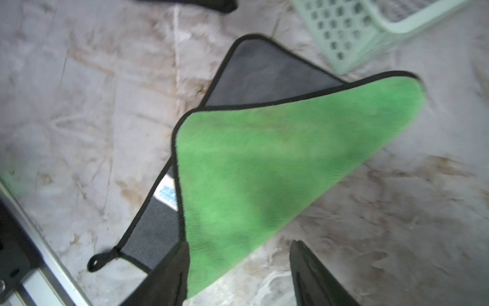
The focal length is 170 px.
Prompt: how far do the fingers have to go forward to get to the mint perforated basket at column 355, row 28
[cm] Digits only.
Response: 14.0

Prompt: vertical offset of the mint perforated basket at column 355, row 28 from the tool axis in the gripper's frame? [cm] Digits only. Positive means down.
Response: -11.4

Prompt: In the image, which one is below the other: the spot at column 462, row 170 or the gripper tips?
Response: the gripper tips

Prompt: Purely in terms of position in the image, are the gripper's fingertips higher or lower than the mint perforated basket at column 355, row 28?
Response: lower

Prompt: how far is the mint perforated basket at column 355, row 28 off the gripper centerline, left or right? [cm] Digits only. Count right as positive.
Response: 11.2

